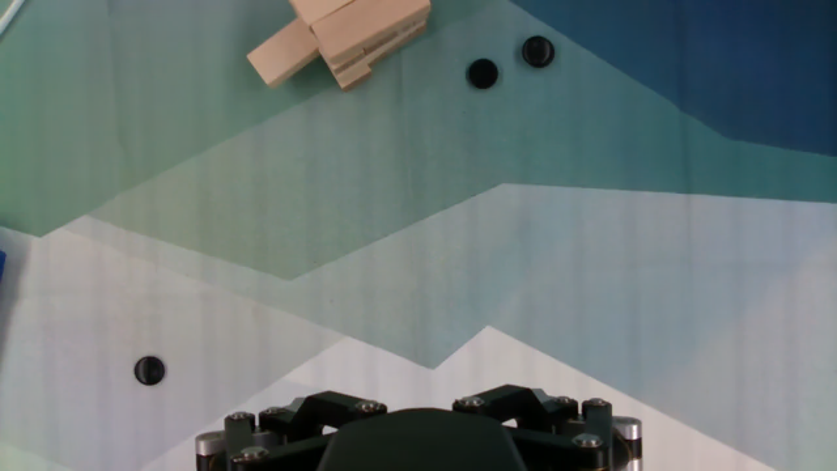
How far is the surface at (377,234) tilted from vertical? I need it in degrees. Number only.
90
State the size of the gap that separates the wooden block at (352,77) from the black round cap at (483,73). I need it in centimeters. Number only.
7.2
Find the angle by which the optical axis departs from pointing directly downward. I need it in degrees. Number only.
1
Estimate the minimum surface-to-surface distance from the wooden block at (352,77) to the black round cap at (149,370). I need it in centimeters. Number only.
24.5
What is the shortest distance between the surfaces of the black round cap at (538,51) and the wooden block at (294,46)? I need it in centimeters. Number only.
14.8
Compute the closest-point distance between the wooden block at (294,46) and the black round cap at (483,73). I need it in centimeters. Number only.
10.9
